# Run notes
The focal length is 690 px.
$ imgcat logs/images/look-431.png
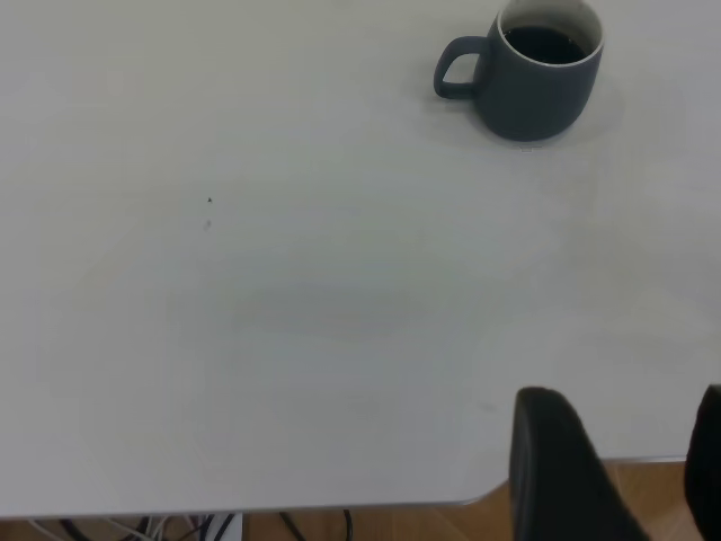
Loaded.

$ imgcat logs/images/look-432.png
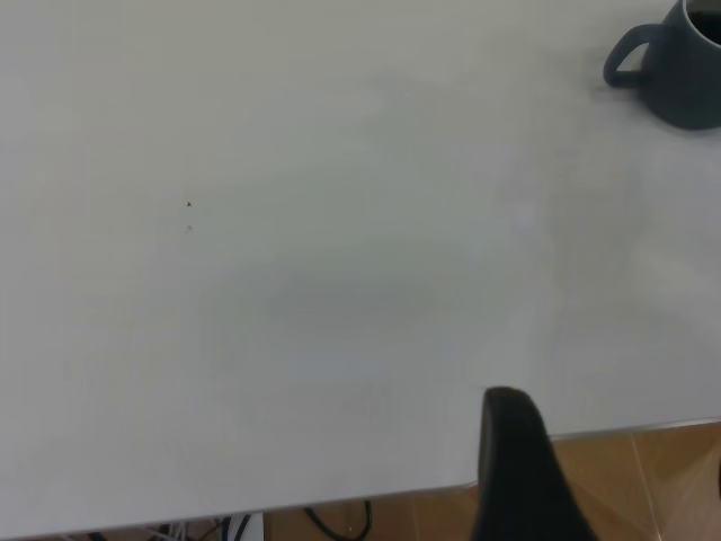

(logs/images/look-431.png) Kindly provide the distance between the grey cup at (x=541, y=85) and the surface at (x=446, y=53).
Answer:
~9.0 cm
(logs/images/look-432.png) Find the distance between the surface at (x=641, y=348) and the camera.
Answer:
~50.2 cm
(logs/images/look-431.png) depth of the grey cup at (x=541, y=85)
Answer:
~53.0 cm
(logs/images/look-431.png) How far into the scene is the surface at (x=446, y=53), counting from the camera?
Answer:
~57.5 cm
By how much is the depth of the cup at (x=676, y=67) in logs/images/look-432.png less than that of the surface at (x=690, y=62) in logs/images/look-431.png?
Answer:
11.6 cm
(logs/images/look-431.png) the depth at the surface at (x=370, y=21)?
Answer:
~65.1 cm
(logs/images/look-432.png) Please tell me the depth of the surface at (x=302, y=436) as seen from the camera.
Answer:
~48.1 cm
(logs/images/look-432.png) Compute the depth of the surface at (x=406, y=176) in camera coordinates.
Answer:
~56.7 cm
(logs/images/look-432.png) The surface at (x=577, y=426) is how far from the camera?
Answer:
~48.0 cm
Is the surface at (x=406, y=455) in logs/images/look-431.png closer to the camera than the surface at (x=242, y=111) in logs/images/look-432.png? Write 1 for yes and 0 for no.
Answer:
1
